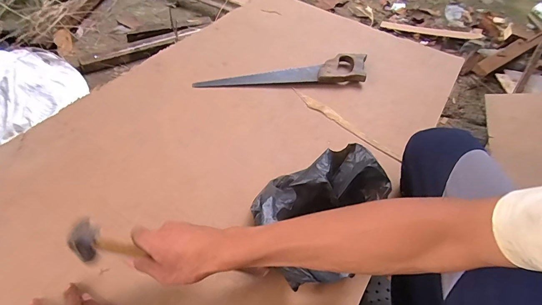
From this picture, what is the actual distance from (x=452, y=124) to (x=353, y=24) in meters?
0.610

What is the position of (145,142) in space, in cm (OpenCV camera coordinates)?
(-24.1, -2.0, 63.1)

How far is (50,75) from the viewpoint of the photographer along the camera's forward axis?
1.090 meters

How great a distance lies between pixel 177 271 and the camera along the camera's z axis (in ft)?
1.234

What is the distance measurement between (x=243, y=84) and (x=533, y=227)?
0.591 metres

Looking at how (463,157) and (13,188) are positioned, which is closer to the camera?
(463,157)

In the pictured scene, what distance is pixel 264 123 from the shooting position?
68.2cm

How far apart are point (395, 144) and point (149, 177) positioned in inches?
18.97

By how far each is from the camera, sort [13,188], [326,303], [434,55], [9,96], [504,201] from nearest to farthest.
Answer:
[504,201] < [326,303] < [13,188] < [434,55] < [9,96]

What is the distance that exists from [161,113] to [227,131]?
0.153 metres

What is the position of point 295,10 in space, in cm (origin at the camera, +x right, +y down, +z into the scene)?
(7.3, -41.7, 96.5)

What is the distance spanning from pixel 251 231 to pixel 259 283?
0.447 ft

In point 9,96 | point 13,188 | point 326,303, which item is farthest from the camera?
point 9,96

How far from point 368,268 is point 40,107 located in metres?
1.093

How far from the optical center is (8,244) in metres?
0.476

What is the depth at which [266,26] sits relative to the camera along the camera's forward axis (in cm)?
92.7

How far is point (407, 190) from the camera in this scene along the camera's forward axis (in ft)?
1.711

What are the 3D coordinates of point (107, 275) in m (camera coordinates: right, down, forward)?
(-0.228, 0.171, 0.457)

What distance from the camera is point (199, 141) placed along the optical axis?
641 mm

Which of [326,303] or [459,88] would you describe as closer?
[326,303]

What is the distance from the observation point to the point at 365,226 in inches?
13.02

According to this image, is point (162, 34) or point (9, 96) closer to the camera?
point (9, 96)

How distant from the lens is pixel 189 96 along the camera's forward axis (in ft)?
2.356
